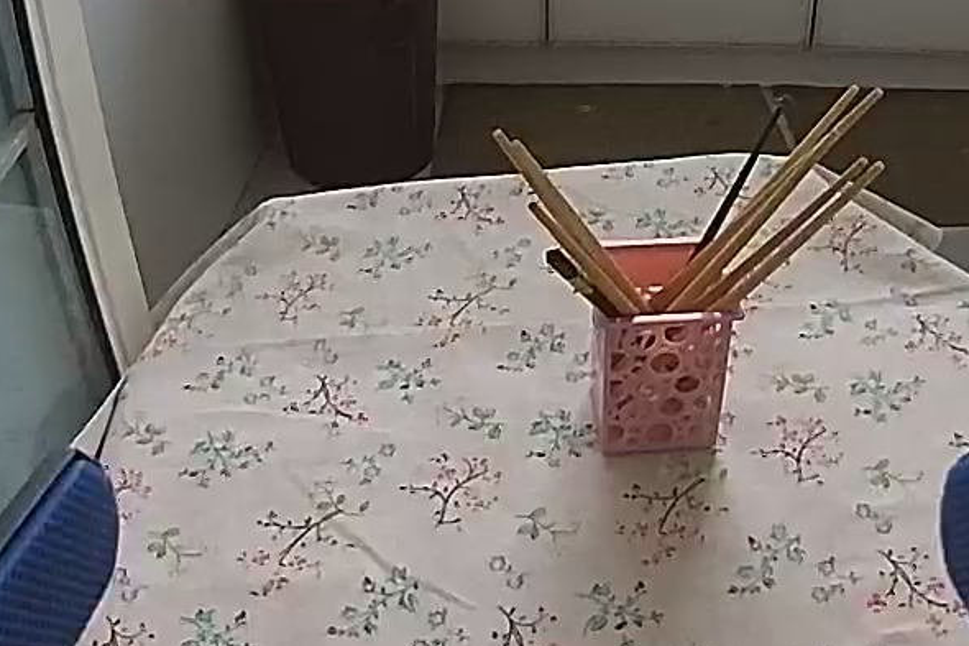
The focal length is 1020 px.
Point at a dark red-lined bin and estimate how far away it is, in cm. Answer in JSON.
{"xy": [339, 4], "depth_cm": 117.9}
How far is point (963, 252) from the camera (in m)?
1.200
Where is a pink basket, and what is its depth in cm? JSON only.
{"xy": [659, 360], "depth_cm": 53.7}
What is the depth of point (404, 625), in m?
0.465
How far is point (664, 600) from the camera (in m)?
0.480
